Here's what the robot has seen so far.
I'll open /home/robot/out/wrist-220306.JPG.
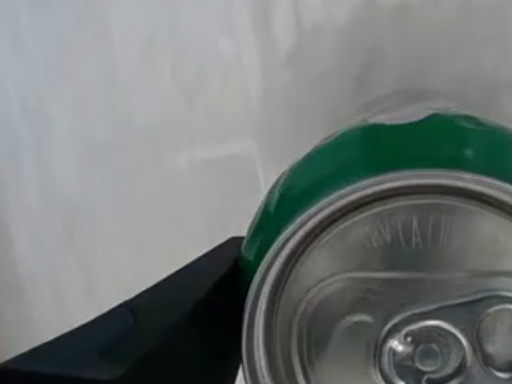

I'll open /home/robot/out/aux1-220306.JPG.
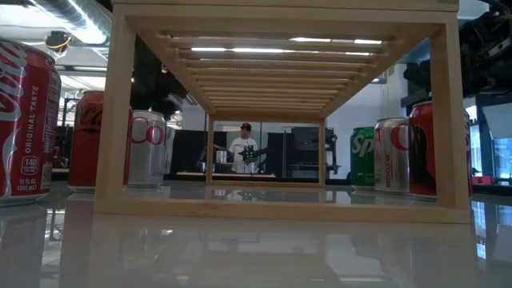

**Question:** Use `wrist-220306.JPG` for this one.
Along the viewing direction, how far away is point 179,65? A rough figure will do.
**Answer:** 20 cm.

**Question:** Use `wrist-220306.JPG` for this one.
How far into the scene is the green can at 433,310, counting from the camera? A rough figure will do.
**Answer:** 7 cm.

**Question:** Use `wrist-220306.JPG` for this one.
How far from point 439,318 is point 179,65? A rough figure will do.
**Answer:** Looks like 15 cm.

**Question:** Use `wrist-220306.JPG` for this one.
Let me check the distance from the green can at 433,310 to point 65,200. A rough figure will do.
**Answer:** Roughly 18 cm in a straight line.

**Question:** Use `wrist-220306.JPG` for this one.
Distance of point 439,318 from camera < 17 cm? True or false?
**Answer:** true

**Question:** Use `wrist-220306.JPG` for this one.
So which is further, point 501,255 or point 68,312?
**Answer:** The more distant is point 68,312.

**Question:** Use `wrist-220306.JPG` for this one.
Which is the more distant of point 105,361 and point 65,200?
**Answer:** Point 65,200 is farther.

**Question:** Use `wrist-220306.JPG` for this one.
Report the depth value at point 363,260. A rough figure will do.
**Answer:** It's roughly 8 cm from the lens.

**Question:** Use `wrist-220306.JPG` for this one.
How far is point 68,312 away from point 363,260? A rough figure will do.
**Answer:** My estimate is 18 cm.

